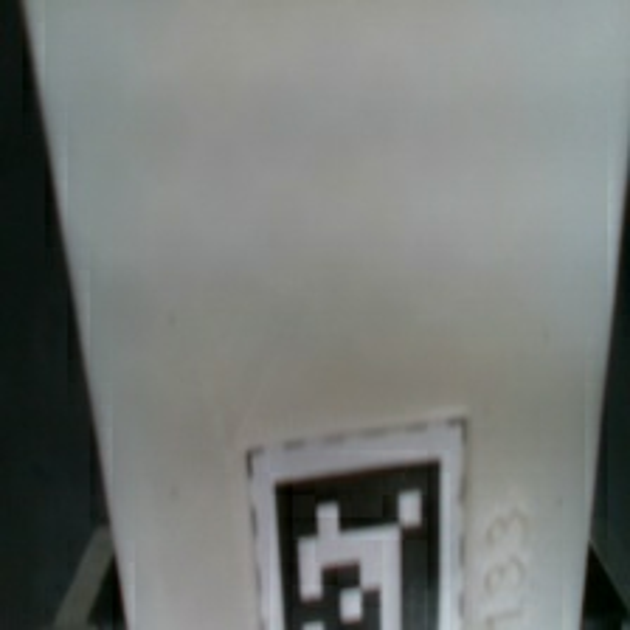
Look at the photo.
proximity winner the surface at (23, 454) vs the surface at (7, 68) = surface at (7, 68)
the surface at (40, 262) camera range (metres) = 0.20
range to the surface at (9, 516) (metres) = 0.22
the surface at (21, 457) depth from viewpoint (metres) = 0.22
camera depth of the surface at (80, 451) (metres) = 0.22
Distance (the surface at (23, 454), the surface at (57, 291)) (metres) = 0.05
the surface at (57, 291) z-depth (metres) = 0.21
